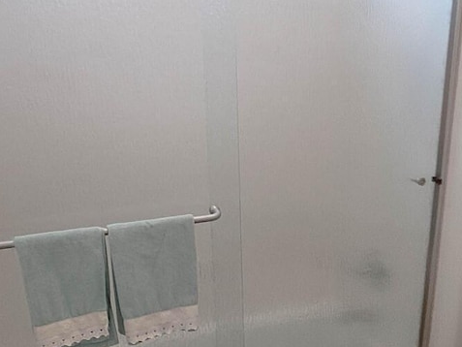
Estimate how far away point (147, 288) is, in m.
1.401
